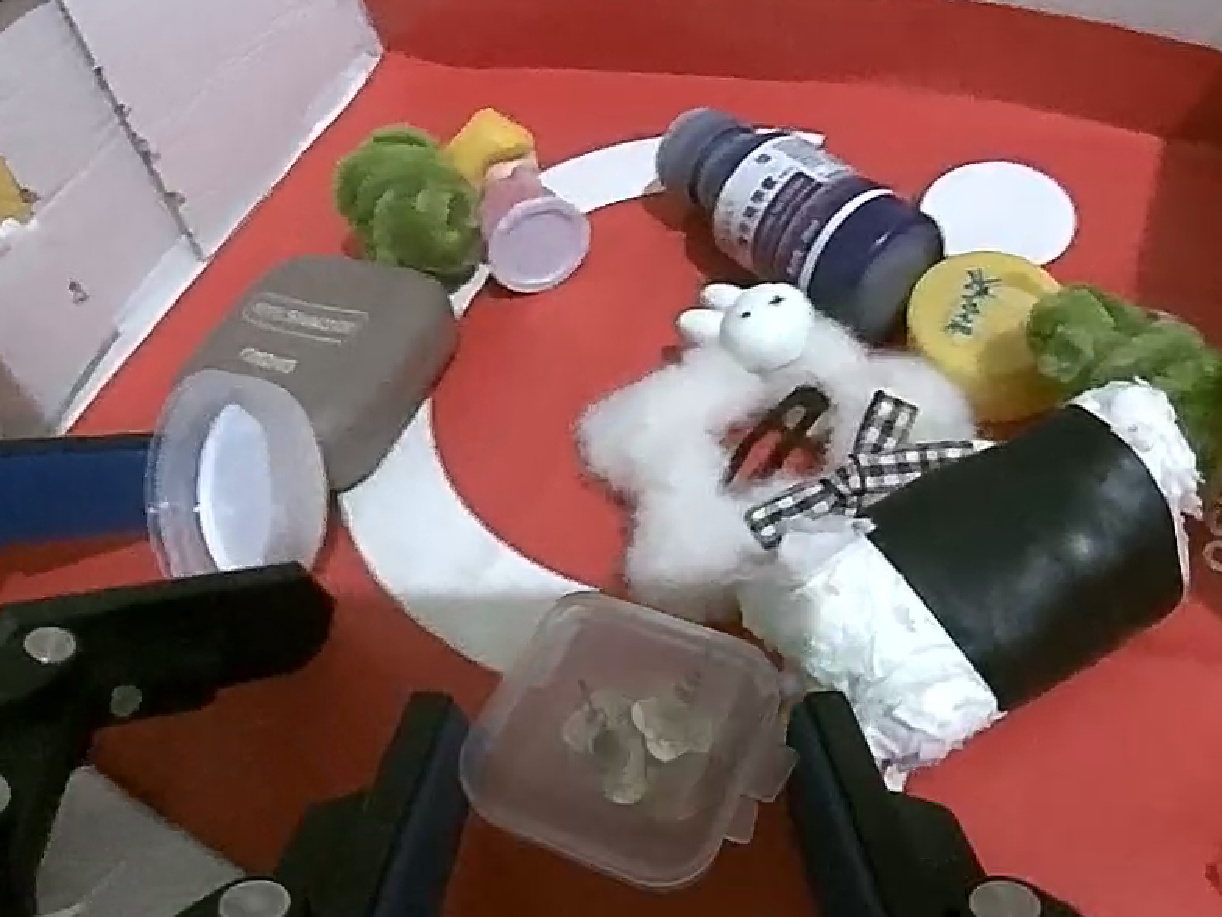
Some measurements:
If the picture were reflected across its vertical centre line, is the black roll then to the right or left of the white plush @ (658, 440)? Left.
In a camera frame with z pointing forward, is the z-offset from the green plush @ (407, 208) to the black roll negative or positive? Negative.
If a person has spotted the black roll, is looking leftward in the picture the right advice for finding the white plush @ (658, 440)? Yes.
Which of the green plush @ (407, 208) or the black roll could the wrist camera touch with a longer straight move? The green plush.
If you removed whichever of the yellow lid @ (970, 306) or the green plush @ (407, 208) is further right in the image, which would remain? The green plush.
To slip past the yellow lid without contact, should the gripper travel along the right or left part of the frame? Left.
